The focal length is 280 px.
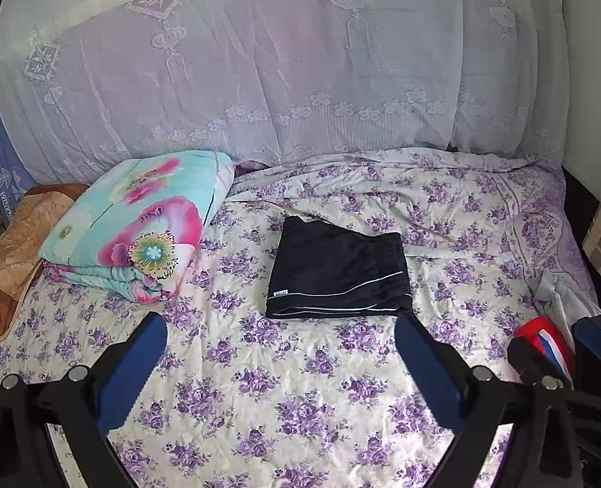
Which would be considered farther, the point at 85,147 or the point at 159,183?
the point at 85,147

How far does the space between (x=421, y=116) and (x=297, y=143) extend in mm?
326

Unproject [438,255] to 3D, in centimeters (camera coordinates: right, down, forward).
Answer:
(30.1, 2.7, 55.7)

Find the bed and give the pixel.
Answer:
(307, 415)

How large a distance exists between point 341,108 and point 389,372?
563mm

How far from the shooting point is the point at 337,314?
479 millimetres

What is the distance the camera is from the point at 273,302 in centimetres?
47.2

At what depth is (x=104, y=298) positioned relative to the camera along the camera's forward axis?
18.71 inches

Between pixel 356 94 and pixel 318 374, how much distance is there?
0.58 m

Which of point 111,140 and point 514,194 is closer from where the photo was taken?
point 514,194

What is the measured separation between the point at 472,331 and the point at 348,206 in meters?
0.39

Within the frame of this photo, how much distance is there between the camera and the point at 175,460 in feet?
0.90

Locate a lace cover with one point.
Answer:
[261, 66]

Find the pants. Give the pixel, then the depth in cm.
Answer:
[338, 274], 49.6 cm

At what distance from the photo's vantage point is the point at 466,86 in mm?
501

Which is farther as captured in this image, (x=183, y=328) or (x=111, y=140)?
(x=111, y=140)

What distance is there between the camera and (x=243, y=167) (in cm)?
76.8

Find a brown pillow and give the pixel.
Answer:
(12, 251)

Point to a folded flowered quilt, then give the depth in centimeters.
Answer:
[138,229], 48.2 centimeters

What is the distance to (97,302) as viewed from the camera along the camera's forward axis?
467mm

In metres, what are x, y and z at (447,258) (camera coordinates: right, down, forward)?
(0.323, 0.032, 0.554)

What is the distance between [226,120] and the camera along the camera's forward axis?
0.66 m
